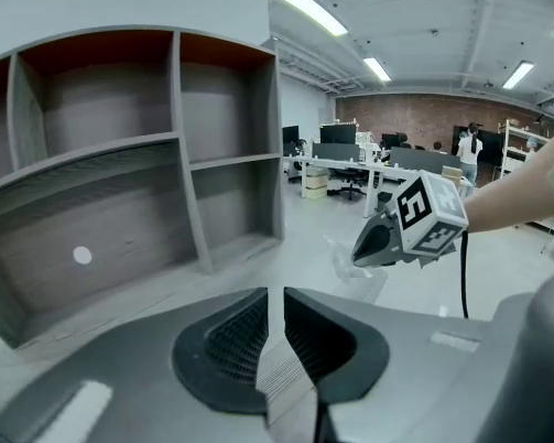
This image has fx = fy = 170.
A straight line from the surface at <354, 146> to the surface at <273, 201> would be 7.1 ft long.
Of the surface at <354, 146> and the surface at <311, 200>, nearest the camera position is the surface at <354, 146>.
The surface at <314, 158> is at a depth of 8.8 ft.
